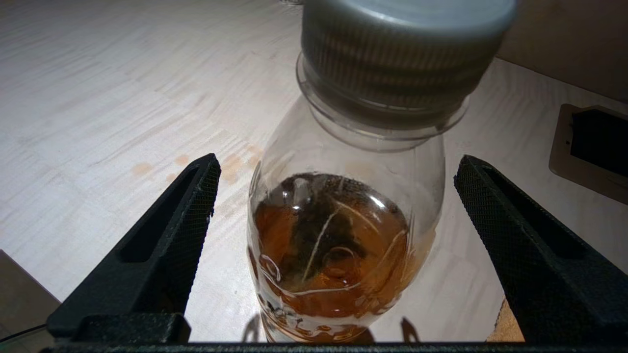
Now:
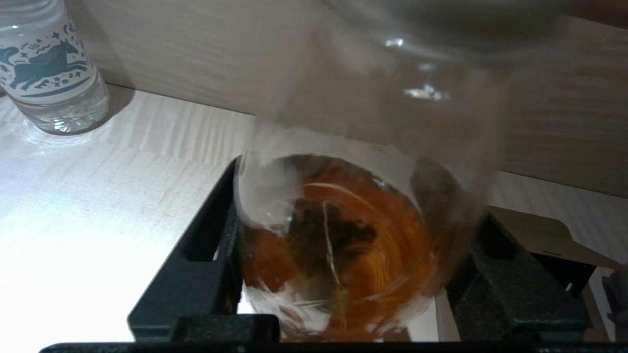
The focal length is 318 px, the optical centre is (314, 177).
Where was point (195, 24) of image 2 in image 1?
out of view
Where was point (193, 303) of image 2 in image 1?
on the gripper
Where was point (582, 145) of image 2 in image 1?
out of view
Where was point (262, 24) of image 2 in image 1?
out of view
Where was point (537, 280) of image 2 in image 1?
on the gripper
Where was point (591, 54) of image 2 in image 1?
out of view
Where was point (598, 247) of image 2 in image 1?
out of view
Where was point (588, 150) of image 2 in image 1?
out of view
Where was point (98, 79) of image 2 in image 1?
out of view
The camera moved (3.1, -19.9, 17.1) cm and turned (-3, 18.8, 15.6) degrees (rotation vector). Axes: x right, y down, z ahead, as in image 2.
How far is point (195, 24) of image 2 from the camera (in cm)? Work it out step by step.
In image 1: out of view, so can't triangulate
Depth by eye ≈ 24.7 cm
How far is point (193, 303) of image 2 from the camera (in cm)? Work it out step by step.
In image 1: it moves with the camera, so can't triangulate
Depth by eye ≈ 7.0 cm
